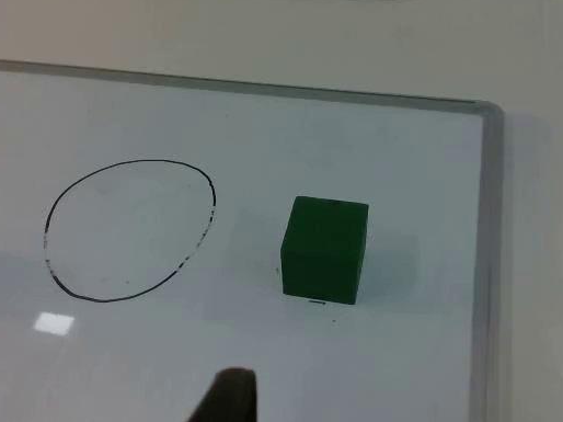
> Which side, right or left, should the arm veer to avoid clipping the whiteboard at (61,384)?
Right
> Is it true that the part of the whiteboard at (61,384) is anywhere but the left half of the image?
No
